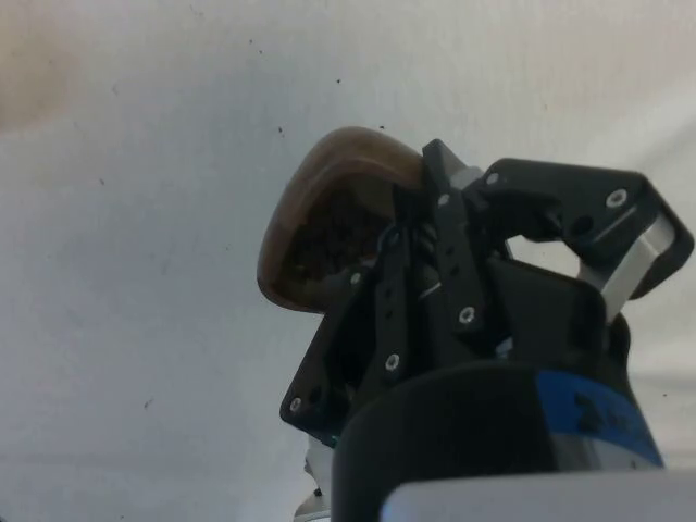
Does the gap between the lens and point 163,241 exceed 1 m? True or false? Answer: false
Tell me the distance between point 16,145 and point 439,33. Use a full sentence. Answer: Going straight from point 16,145 to point 439,33 covers 0.278 m.
I want to know how far point 289,319 is from the camera. Use a full sentence. Answer: By my estimate, point 289,319 is 0.560 m from the camera.
please estimate depth for point 674,88
Use a full sentence. Answer: Point 674,88 has a depth from the camera of 0.439 m.
